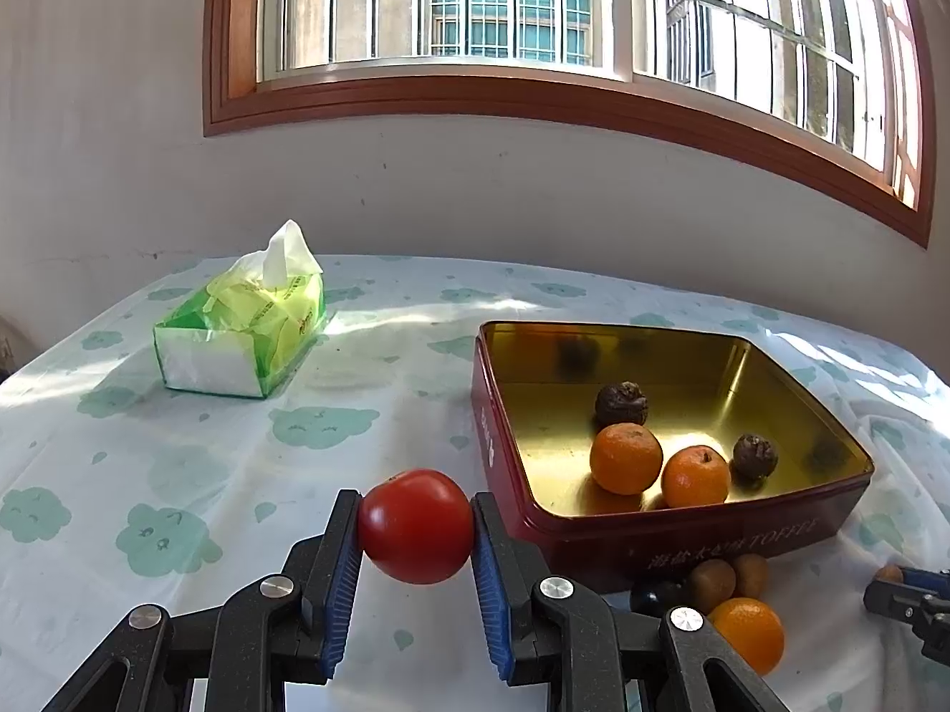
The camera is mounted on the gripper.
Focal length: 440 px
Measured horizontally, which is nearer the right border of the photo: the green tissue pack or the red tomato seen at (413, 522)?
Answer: the red tomato
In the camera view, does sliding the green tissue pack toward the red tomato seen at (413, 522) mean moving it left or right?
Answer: right
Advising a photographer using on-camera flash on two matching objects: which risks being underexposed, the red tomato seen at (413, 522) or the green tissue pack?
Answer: the green tissue pack
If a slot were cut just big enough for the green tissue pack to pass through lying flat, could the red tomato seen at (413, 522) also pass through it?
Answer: yes
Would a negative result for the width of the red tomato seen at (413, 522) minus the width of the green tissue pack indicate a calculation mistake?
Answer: no
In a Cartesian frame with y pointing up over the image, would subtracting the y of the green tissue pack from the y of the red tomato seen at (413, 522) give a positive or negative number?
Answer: negative
